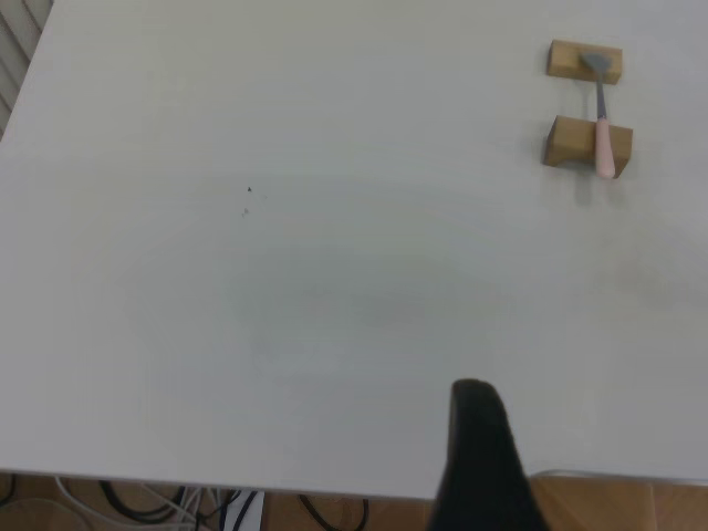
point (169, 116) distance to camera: 24 inches.
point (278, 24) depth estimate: 26 inches.
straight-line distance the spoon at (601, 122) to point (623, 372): 8 inches.
